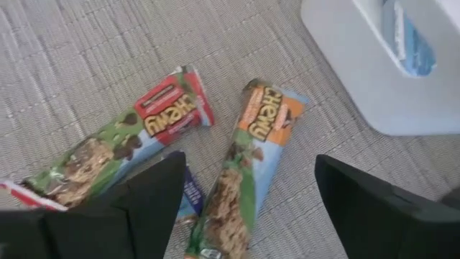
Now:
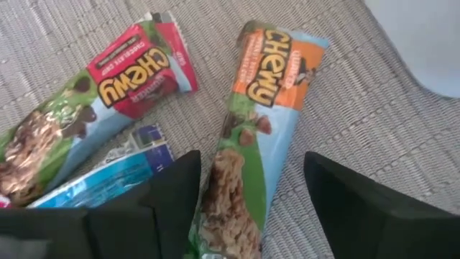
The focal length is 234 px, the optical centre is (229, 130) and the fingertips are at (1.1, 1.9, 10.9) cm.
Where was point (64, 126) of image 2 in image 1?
[115, 151]
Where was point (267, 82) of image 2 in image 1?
[263, 123]
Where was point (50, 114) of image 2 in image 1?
[104, 141]
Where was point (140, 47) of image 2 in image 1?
[175, 93]
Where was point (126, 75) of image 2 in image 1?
[165, 113]
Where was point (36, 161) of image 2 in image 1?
[91, 178]
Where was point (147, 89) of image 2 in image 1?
[181, 124]
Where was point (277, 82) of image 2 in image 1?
[270, 124]
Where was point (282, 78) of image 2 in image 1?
[274, 122]
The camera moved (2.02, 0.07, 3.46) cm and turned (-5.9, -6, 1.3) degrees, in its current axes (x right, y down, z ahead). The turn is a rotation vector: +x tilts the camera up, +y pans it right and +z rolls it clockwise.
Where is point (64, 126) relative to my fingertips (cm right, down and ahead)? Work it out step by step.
In image 1: (115, 151)
Lens distortion: small
Corrected for the turn = (115, 151) rotated by (5.9, 6, -1.3) degrees = (145, 129)
Parallax in x = 145 - 64 = 81 px
Pixels from centre = 145 - 229 = -84 px
Depth = (focal length * move right - pixels from centre * move ahead) / parallax = (234 * 2.02 - (-84) * 3.46) / 81 = (472.68 - (-290.64)) / 81 = 763.32 / 81 = 9.4 cm
Right of the camera = (x - centre x) * depth / focal length = (64 - 229) * 9.4 / 234 = -6.6 cm
Down from the camera = (y - centre y) * depth / focal length = (126 - 130) * 9.4 / 234 = -0.2 cm
Offset = (right, down, depth) - fingertips = (-6.6, -0.2, 9.4) - (1.1, 1.9, 10.9) = (-7.7, -2.1, -1.5) cm
Between the fingers? no
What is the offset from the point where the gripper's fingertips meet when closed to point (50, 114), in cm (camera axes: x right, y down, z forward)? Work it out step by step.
In image 1: (104, 141)
Lens distortion: small
Corrected for the turn = (104, 141) rotated by (5.9, 6, -1.3) degrees = (134, 119)
Parallax in x = 134 - 50 = 84 px
Pixels from centre = 134 - 229 = -95 px
Depth = (focal length * move right - pixels from centre * move ahead) / parallax = (234 * 2.02 - (-95) * 3.46) / 84 = (472.68 - (-328.7)) / 84 = 801.38 / 84 = 9.5 cm
Right of the camera = (x - centre x) * depth / focal length = (50 - 229) * 9.5 / 234 = -7.3 cm
Down from the camera = (y - centre y) * depth / focal length = (114 - 130) * 9.5 / 234 = -0.6 cm
Offset = (right, down, depth) - fingertips = (-7.3, -0.6, 9.5) - (1.1, 1.9, 10.9) = (-8.4, -2.5, -1.4) cm
Between the fingers? no
